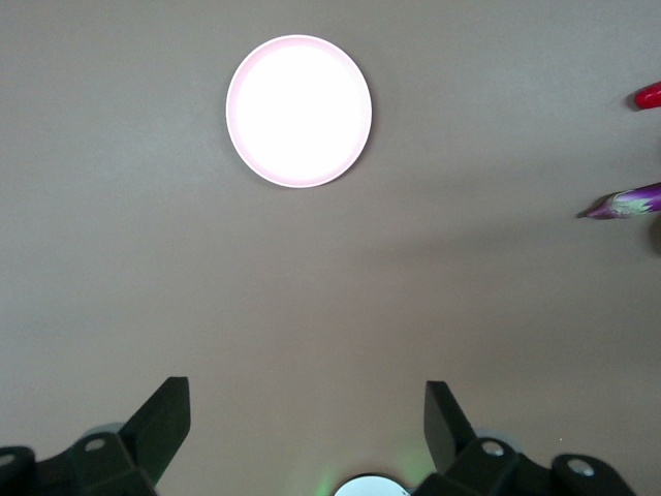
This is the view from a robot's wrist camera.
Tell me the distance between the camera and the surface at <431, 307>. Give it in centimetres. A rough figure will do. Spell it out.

sixty-three centimetres

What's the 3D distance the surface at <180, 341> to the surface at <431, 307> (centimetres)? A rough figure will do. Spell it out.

forty-one centimetres

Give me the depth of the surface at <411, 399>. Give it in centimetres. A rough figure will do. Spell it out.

sixty-seven centimetres

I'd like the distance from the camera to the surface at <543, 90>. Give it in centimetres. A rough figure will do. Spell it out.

fifty-five centimetres

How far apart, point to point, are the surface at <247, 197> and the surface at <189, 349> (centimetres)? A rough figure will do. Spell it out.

twenty-seven centimetres

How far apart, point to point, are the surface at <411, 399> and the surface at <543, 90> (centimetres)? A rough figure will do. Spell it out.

fifty-one centimetres

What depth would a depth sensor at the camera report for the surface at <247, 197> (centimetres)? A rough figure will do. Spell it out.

fifty-nine centimetres

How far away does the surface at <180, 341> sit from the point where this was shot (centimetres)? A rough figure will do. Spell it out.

sixty-five centimetres

